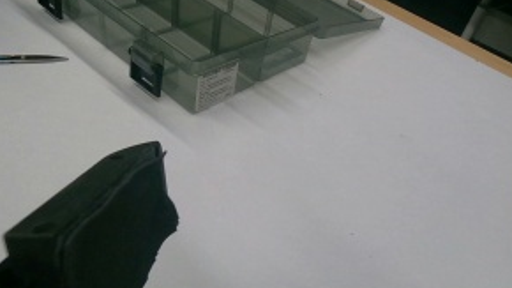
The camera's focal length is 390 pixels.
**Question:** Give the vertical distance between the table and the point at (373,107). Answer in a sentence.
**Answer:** Its height is 0 millimetres.

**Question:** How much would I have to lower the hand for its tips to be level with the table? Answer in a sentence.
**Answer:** I'd estimate 97 millimetres.

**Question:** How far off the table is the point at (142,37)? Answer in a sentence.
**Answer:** Its height is 35 millimetres.

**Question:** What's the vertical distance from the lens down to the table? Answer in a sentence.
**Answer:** The camera is at 170 millimetres.

